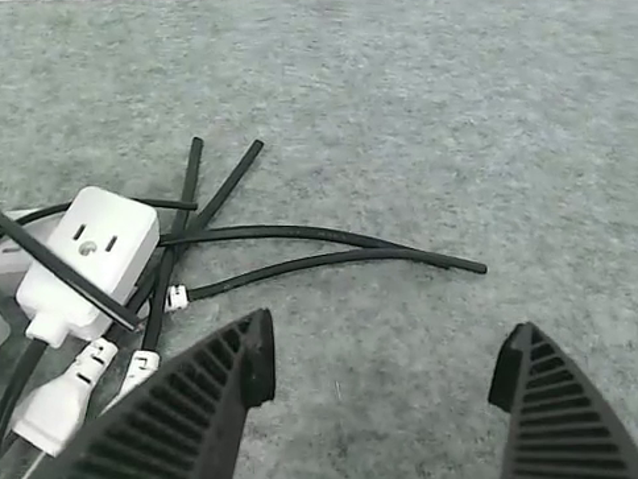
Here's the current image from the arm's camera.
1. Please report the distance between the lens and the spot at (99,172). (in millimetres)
290 mm
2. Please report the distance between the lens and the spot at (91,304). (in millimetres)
198 mm
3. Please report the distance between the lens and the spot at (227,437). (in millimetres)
103 mm
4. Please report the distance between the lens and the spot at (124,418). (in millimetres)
90 mm
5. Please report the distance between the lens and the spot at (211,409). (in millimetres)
100 mm
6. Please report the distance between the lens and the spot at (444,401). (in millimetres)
222 mm
